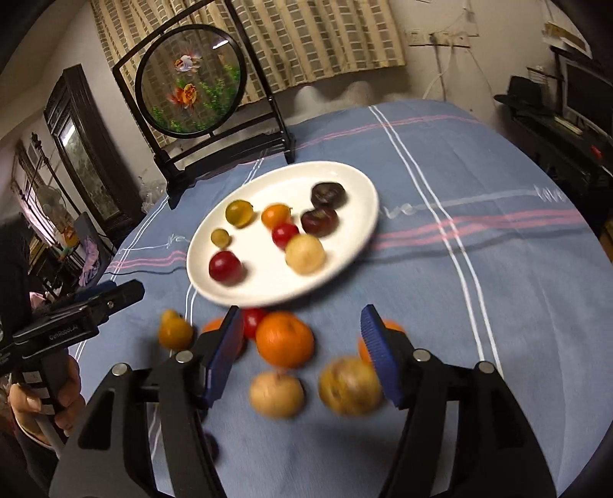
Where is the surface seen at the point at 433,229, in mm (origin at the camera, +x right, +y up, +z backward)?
(136, 22, -220)

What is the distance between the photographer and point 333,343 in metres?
0.18

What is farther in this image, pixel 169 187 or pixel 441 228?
pixel 169 187

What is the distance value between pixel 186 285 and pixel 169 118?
1.461 ft

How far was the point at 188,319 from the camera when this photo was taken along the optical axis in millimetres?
257

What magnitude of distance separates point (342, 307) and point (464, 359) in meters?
0.12

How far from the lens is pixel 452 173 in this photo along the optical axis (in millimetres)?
263

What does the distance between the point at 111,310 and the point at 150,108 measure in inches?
22.07

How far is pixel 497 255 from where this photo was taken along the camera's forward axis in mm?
168

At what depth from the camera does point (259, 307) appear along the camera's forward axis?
0.21 metres

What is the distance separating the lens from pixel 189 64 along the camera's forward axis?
14.17 inches

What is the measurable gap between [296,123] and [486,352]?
118.4cm

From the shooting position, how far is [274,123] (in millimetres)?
1058

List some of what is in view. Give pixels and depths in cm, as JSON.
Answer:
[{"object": "pale fruit", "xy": [276, 394], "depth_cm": 14.3}, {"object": "speckled yellow fruit", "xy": [348, 385], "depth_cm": 12.5}]

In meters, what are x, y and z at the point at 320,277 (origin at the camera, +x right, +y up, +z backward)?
(0.015, -0.023, -0.196)

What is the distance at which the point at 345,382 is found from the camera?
126 millimetres

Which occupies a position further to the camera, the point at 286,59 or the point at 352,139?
the point at 286,59

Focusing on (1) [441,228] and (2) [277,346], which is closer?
(2) [277,346]
